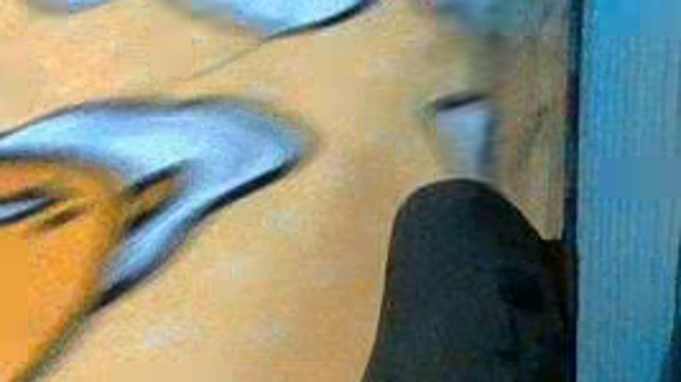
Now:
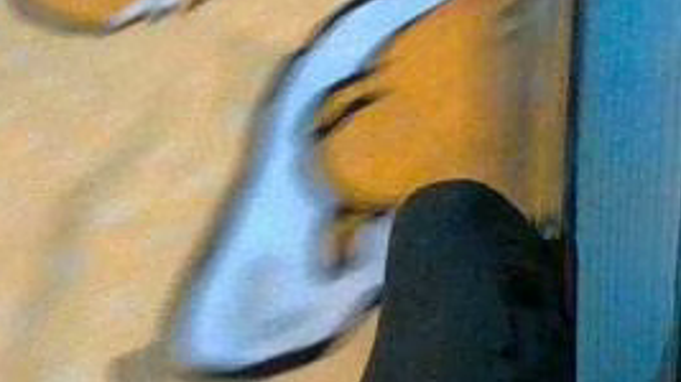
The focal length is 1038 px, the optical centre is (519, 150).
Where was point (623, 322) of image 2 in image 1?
moved
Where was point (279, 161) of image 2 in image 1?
out of view
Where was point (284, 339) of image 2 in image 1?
out of view
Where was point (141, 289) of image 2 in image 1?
out of view
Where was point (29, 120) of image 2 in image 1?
out of view
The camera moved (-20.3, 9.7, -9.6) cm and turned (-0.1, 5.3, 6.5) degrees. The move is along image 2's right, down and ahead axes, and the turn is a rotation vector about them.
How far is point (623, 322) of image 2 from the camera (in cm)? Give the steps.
Same point in image 1: it moved, so can't triangulate
Depth by eye ≈ 7.0 cm
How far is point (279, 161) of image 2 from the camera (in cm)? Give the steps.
Same point in image 1: out of view, so can't triangulate
Depth by eye ≈ 35.8 cm
